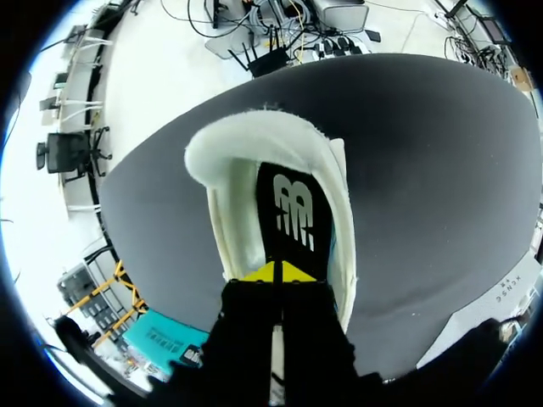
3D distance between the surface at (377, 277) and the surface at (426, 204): 100 mm.
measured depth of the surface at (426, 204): 137 mm.
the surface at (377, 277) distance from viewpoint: 172 mm.
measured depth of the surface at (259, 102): 156 mm.
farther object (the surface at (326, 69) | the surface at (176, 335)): The surface at (176, 335).
